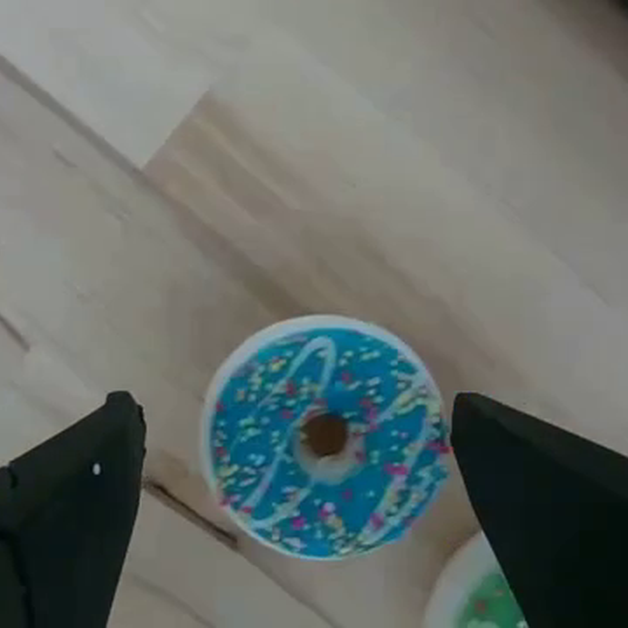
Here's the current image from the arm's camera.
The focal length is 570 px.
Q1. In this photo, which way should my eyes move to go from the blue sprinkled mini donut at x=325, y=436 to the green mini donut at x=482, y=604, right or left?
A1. right

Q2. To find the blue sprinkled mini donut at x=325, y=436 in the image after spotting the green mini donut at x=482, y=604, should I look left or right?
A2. left

